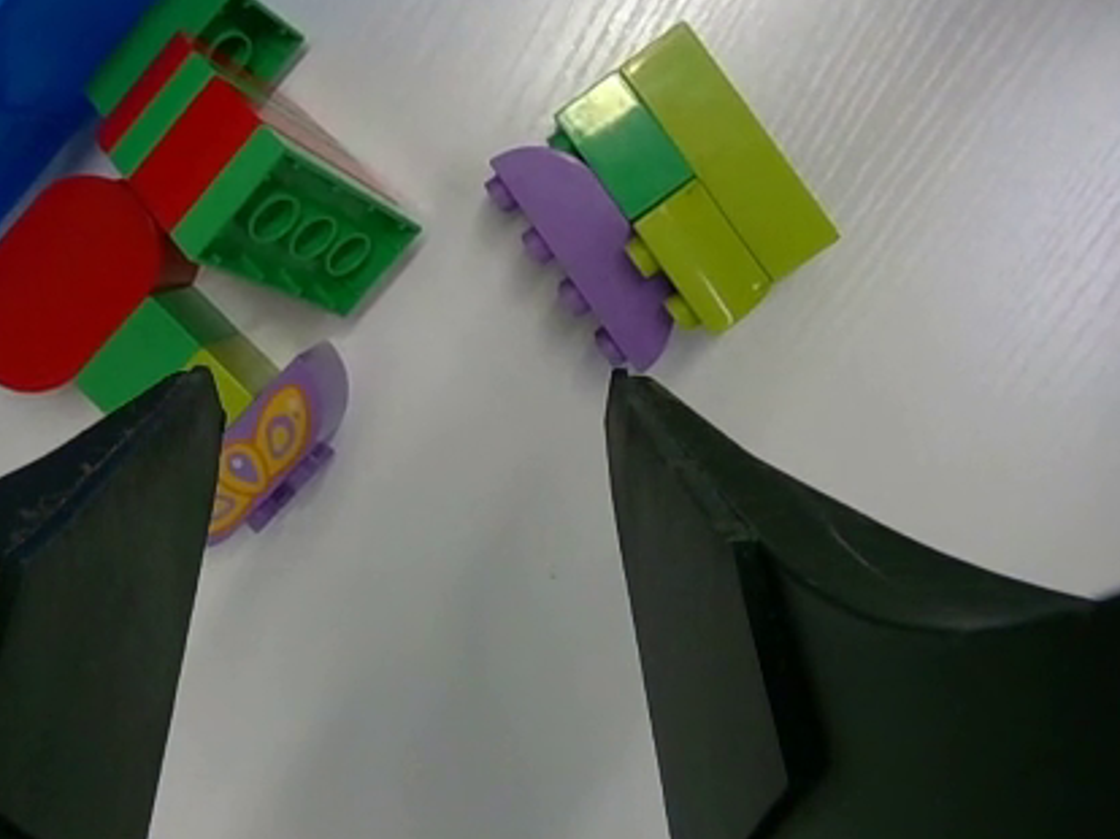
Query: Not the pixel distance, the real one: how far is the lime brick located at <280, 223> from the yellow-green brick located at <691, 244>? [cm] Format: JSON
Result: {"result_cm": 9.2}
Query: how long is the yellow-green brick located at <691, 244>
[cm] Format: JSON
Result: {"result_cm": 3.1}
